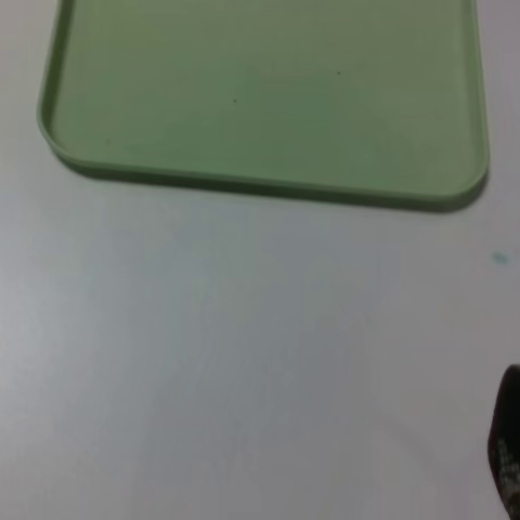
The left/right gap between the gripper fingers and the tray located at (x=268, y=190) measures 0.04 meters to the right.
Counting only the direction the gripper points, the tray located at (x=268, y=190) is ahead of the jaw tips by 0.26 meters.
